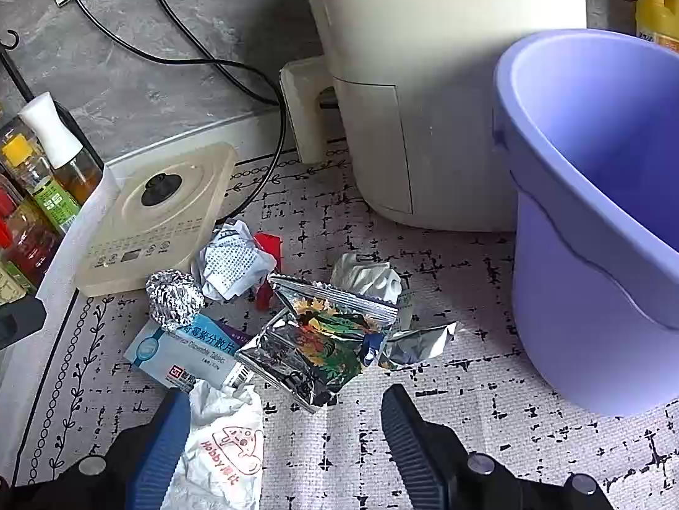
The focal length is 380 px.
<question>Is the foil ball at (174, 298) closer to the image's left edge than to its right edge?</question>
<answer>Yes</answer>
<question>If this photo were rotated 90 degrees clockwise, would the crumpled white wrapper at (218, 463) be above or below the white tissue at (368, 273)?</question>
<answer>Above</answer>
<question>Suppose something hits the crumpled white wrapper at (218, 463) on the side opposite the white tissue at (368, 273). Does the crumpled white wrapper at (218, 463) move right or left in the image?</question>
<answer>Right</answer>
